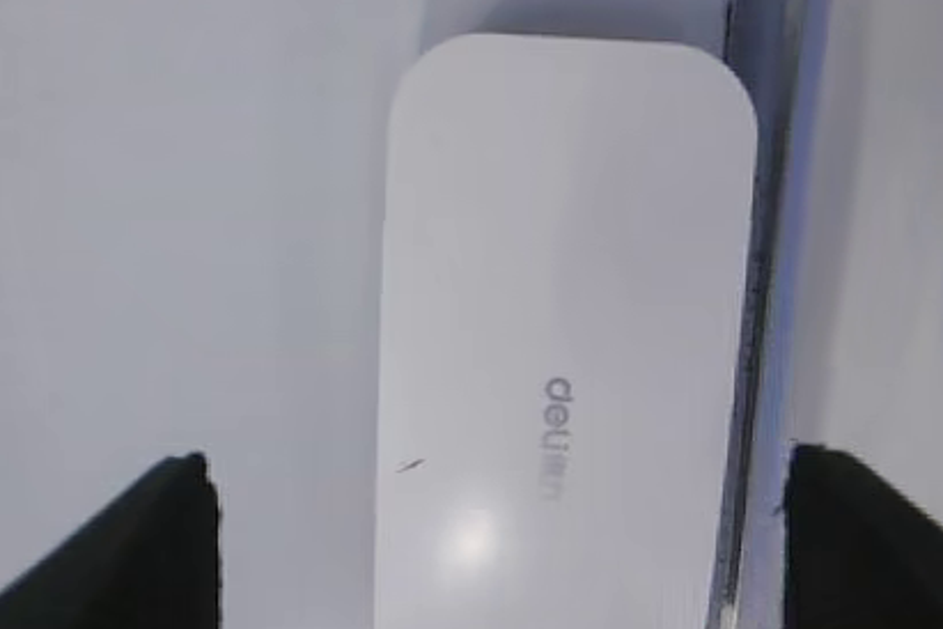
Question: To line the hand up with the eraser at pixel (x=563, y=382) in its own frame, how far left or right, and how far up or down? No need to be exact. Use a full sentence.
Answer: Aligning the claw with the eraser at pixel (x=563, y=382) in gripper coordinates takes 0.01 m to the right and 0.02 m down.

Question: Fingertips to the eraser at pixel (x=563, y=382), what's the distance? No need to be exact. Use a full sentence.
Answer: From the end effector fingertips to the eraser at pixel (x=563, y=382) it is 0.07 m.

